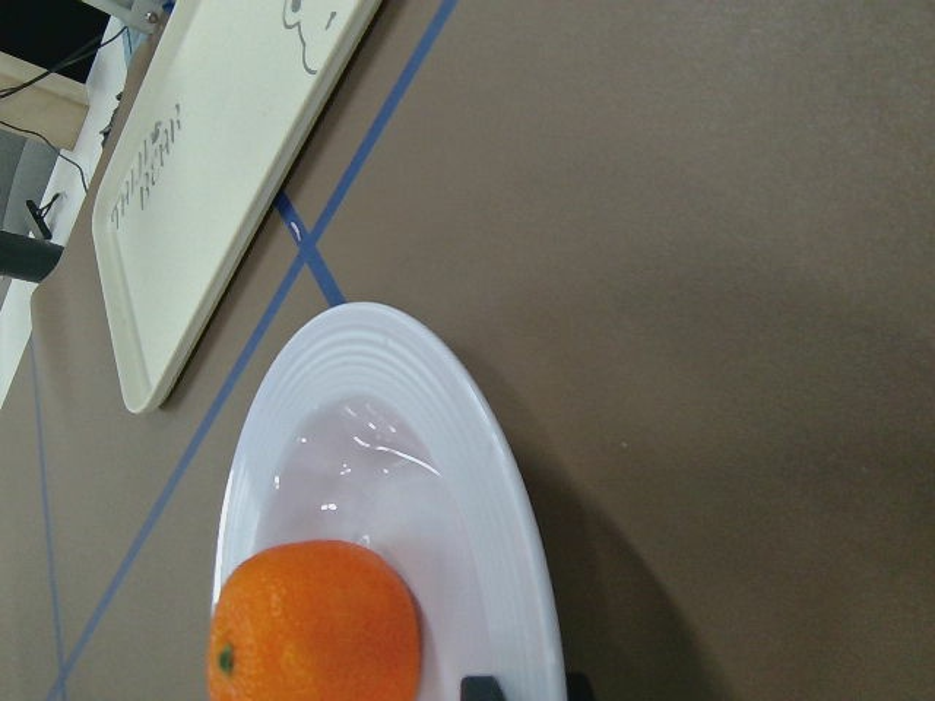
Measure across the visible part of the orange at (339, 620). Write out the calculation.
Physical span ≈ 6.1 cm
Edge pixels: (212, 620), (417, 620)
Span in the image = 417 - 212 = 205 px
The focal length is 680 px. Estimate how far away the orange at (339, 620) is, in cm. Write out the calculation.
Depth = focal length × physical span / span in the image = 680 × 6.1 / 205 = 20.2 cm
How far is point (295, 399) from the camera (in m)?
0.243
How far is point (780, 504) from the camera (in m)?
0.164
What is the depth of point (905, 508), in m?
0.146
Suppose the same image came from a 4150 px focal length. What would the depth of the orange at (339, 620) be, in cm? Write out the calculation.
Depth = focal length × physical span / span in the image = 4150 × 6.1 / 205 = 123.5 cm
